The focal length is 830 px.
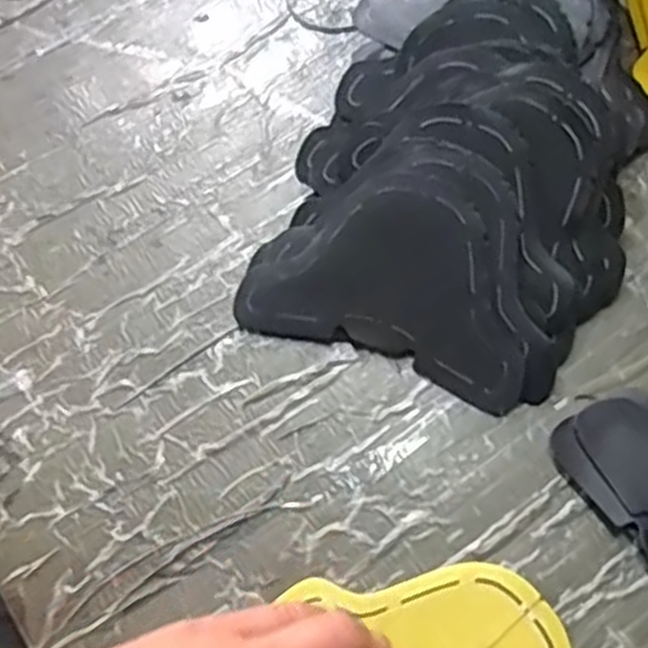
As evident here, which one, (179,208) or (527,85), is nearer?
(527,85)

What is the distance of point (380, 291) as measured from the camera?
37.7 cm

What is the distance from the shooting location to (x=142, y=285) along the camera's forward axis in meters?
0.41

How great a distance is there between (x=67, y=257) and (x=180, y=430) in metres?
0.11

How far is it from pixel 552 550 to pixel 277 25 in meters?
0.31

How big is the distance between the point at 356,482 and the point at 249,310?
0.09 meters

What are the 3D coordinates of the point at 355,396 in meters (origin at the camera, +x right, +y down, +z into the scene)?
(0.014, 0.032, 0.375)

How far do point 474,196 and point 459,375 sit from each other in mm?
81

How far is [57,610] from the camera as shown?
35.0 cm

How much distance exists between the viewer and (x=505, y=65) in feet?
1.24

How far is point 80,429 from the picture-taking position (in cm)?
38.1

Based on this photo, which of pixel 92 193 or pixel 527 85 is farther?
pixel 92 193

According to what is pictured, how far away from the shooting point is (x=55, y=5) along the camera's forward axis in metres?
0.48

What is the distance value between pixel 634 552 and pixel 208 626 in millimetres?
172

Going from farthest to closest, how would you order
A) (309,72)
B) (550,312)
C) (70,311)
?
1. (309,72)
2. (70,311)
3. (550,312)

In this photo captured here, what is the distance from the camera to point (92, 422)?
38.2cm

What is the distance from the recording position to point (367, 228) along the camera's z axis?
1.240 feet

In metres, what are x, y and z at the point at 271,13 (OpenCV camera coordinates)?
(-0.029, -0.173, 0.463)

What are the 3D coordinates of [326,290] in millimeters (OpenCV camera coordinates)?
(1, -15, 381)

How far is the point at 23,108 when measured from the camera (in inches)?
17.92

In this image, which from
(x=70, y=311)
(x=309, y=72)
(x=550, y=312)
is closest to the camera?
(x=550, y=312)

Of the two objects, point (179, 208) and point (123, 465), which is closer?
point (123, 465)
